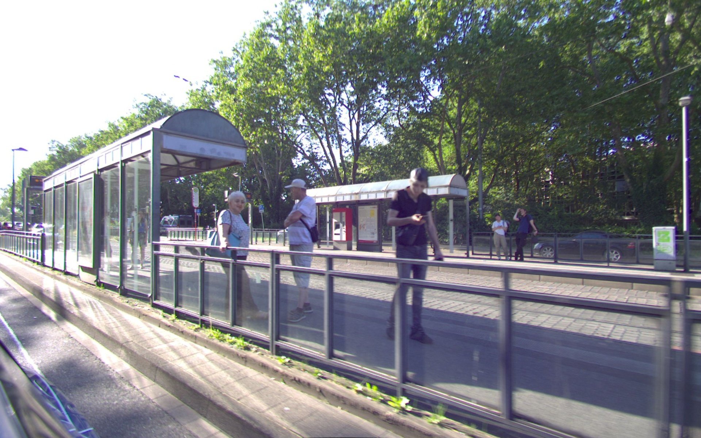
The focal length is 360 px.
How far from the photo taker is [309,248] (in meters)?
4.72

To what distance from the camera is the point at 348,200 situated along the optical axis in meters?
15.9

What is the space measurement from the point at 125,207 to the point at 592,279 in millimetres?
10505

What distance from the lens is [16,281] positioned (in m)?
9.25

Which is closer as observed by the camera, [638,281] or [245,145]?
[245,145]

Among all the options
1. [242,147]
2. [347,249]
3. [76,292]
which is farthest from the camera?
[347,249]

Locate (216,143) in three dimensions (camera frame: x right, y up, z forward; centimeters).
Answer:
(-220, 123, 623)

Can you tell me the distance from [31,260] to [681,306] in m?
17.4

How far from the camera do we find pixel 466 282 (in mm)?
9562

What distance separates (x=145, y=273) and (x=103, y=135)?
62.6 metres

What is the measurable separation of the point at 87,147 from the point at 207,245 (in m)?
74.9

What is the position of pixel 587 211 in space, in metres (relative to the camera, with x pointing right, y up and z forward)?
(16.36, 0.43, 24.55)

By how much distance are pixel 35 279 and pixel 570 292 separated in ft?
41.8

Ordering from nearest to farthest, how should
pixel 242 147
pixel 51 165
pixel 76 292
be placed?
pixel 242 147
pixel 76 292
pixel 51 165

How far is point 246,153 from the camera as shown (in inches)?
261

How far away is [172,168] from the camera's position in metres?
8.85

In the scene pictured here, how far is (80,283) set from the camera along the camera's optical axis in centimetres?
773

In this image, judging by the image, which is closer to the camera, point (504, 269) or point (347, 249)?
point (504, 269)

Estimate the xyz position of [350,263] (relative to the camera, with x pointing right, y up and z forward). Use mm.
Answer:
(200, -1739, 14356)

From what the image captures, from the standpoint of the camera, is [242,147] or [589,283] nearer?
[242,147]

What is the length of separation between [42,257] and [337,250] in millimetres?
11001

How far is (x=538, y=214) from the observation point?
994 inches

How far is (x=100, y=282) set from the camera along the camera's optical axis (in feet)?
23.6
